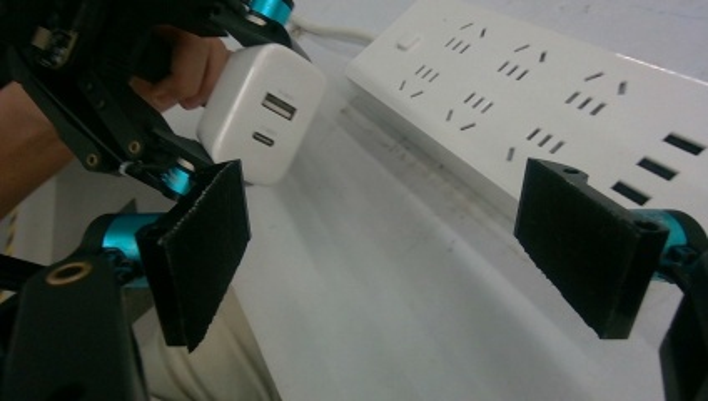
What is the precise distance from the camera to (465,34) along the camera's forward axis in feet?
0.72

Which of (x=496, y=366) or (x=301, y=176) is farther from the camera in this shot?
(x=301, y=176)

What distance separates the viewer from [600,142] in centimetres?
15.5

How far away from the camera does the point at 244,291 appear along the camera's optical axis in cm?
24.1

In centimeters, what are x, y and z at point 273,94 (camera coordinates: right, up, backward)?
(-2.8, 3.7, -12.6)

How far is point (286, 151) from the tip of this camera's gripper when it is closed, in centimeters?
4.7

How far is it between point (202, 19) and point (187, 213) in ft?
0.36

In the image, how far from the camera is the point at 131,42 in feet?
0.55

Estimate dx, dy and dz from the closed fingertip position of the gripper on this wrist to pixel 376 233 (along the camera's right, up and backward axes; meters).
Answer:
(0.005, -0.013, -0.106)

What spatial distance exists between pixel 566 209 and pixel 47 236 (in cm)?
217.5

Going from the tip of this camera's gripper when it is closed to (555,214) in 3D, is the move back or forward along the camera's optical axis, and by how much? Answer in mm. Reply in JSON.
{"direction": "back", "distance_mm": 20}

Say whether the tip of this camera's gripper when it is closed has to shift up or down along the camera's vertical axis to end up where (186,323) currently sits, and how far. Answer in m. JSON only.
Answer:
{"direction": "down", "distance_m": 0.019}

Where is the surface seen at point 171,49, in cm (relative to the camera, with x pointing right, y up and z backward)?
(-10.1, 8.3, -19.9)

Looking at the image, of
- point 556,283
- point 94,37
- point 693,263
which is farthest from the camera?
point 94,37

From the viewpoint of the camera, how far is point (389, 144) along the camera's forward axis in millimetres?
245

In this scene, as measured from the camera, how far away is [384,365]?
0.592 ft

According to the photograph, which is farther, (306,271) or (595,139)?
(306,271)

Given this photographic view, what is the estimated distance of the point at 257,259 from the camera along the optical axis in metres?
0.25

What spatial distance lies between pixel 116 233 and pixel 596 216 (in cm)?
10.7

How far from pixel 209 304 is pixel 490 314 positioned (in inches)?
5.23

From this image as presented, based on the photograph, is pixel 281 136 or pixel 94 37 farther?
pixel 94 37

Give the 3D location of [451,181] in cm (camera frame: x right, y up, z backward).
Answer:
(5.7, 1.1, -21.1)

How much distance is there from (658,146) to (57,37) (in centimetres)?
25.3

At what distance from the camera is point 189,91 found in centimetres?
21.0

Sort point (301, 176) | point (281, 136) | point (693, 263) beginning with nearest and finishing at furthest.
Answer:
1. point (693, 263)
2. point (281, 136)
3. point (301, 176)

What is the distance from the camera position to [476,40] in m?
0.21

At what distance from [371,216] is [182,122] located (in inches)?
10.31
